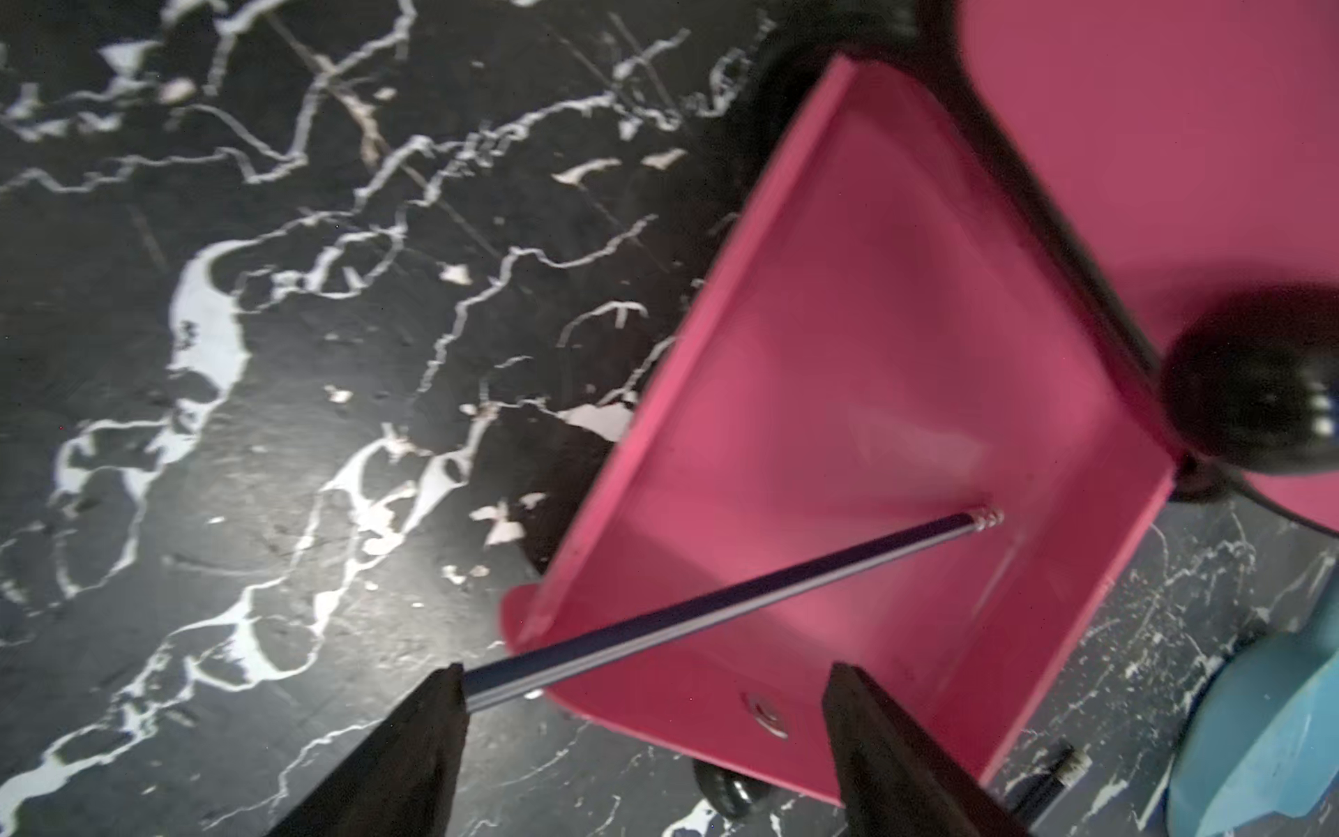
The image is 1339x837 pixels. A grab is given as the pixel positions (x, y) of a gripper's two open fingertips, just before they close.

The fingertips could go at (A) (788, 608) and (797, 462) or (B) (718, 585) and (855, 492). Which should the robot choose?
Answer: A

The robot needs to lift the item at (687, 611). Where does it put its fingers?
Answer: [[739, 467], [739, 621]]

